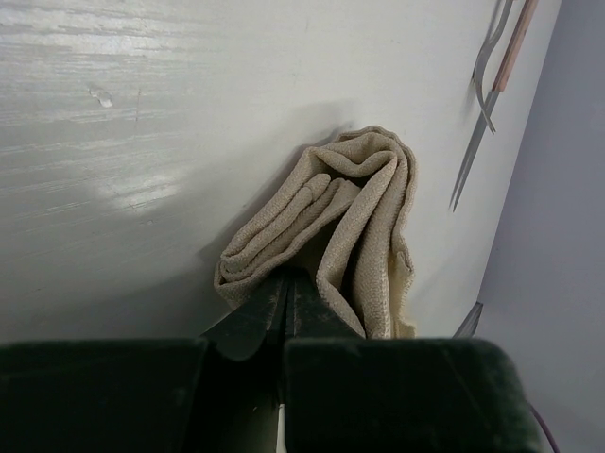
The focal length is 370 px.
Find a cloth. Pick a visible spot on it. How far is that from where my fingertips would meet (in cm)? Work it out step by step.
Where the fingertips would meet: at (290, 272), depth: about 14.9 cm
Cloth: at (333, 221), depth: about 13.8 cm
Forward = object depth - fingertip depth = 13.8 - 14.9 = -1.1 cm
Right of the fingertips: about 1.6 cm
Down from the fingertips: about -2.0 cm
Total distance = sqrt(forward^2 + right^2 + down^2) = sqrt((-1.1)^2 + 1.6^2 + (-2.0)^2) = 2.8 cm
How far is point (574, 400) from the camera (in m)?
0.66
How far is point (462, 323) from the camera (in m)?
0.65
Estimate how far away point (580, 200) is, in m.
0.56
